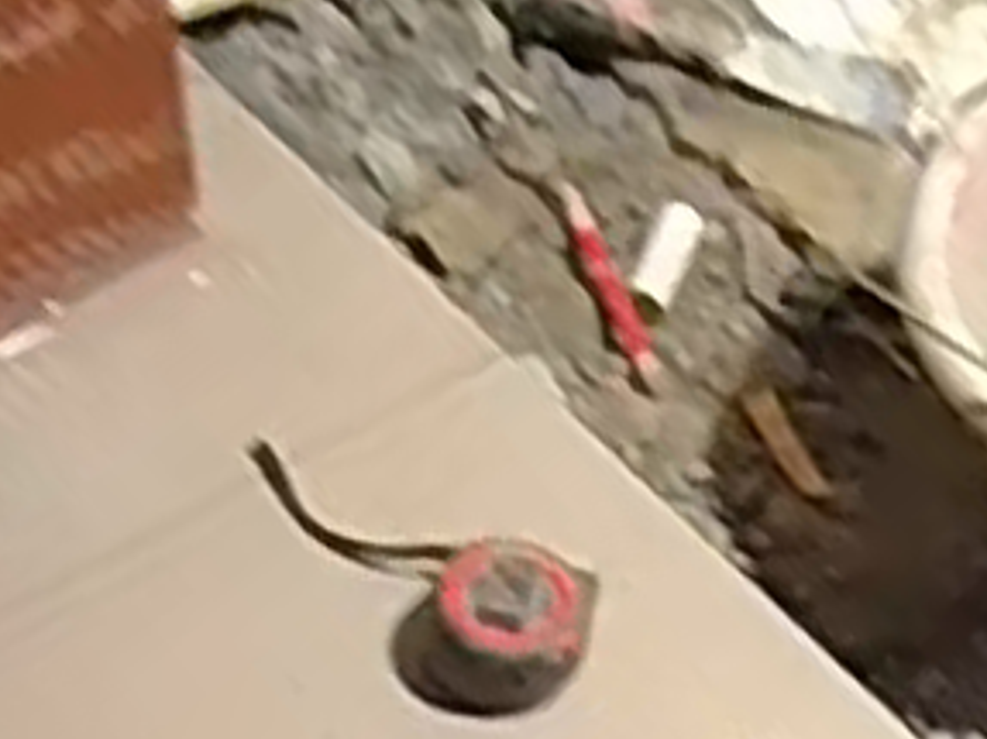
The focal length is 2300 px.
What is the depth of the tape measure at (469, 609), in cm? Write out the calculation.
Edge pixels: (252, 464), (600, 592)
Physical span ≈ 14.0 cm
Span in the image = √((600 - 252)² + (592 - 464)²) = 371 px
Depth = focal length × physical span / span in the image = 2300 × 14.0 / 371 = 86.8 cm
